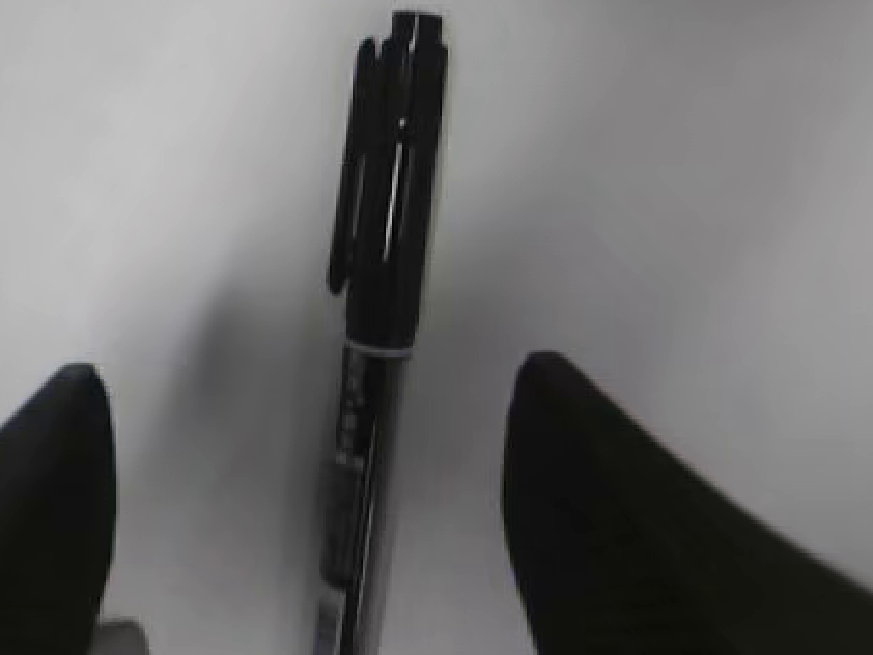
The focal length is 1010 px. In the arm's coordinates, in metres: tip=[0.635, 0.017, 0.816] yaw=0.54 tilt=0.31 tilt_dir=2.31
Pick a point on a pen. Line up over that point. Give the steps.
Pen: at (386, 187)
Spot straight below the gripper: (324, 354)
Gap right in the picture ~ 0.011 m
Gap up in the picture ~ 0.027 m
Picture right, in the arm's axes = (cos(yaw), sin(yaw)) = (cos(0.54), sin(0.54)) = (0.858, 0.514)
Picture up, in the arm's axes = (-sin(yaw), cos(yaw)) = (-0.514, 0.858)
Move = gap right * picture right + gap up * picture up = 0.011 * (0.858, 0.514) + 0.027 * (-0.514, 0.858) = (-0.004, 0.029) m
Goal = tip + move = (0.635, 0.017) + (-0.004, 0.029) = (0.631, 0.046) m
Length of the move = sqrt((-0.004)**2 + 0.029**2) = 0.029 m
Lined up before the move (within 0.02 m)? 0.029 >= 0.02, so no
